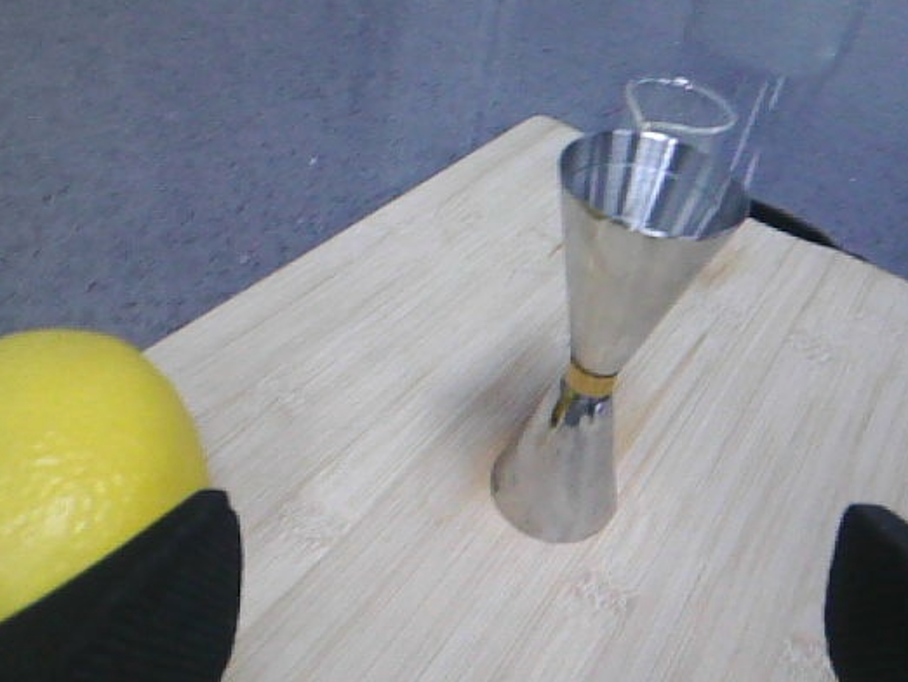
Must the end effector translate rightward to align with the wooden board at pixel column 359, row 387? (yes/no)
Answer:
No
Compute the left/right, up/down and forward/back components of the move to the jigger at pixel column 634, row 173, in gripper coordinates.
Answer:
Right by 1.0 inches, up by 1.1 inches, forward by 5.0 inches
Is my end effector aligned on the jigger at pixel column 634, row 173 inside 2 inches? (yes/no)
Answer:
Yes
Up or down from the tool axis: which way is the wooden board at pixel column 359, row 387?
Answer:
Down
